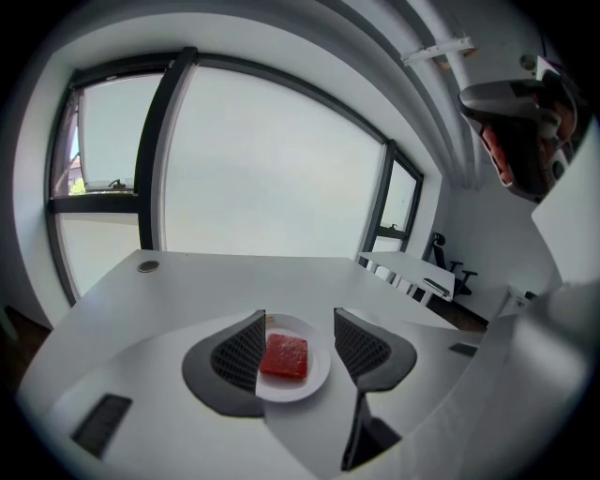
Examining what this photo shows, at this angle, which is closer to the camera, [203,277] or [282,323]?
[282,323]

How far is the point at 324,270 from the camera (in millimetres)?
533

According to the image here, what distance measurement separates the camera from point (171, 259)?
0.36 metres

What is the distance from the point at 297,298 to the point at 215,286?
21.5 cm

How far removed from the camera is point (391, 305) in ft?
1.24

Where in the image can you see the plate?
(317, 381)

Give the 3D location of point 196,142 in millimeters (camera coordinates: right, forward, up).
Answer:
(-522, 532, 505)

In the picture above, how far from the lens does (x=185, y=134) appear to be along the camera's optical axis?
488 millimetres

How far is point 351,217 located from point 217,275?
1102 millimetres

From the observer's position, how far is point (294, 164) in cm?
81.0

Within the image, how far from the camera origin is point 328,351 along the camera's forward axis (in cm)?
19.9

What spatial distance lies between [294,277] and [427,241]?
1991 millimetres

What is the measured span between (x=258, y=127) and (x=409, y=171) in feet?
5.34

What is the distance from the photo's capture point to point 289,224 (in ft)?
3.05

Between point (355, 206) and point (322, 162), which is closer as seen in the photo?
point (322, 162)

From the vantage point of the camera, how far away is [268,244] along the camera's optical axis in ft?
2.98

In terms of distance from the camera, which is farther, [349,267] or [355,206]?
[355,206]

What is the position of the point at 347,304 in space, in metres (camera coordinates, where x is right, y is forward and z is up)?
(0.131, 0.360, -0.170)
